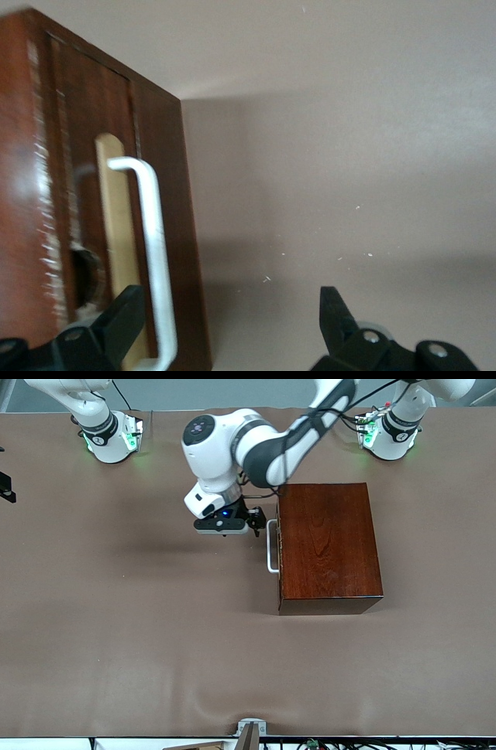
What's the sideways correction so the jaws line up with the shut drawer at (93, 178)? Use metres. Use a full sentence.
The left-right offset of the shut drawer at (93, 178) with respect to the end effector is 0.100 meters to the left.
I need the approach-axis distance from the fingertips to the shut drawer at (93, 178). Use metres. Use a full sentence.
The along-axis distance from the fingertips to the shut drawer at (93, 178) works out to 0.052 meters.
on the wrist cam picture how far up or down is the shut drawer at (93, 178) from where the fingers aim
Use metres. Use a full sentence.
In tool coordinates, the vertical delta from the gripper's pointing axis to the shut drawer at (93, 178) is 0.065 meters up.
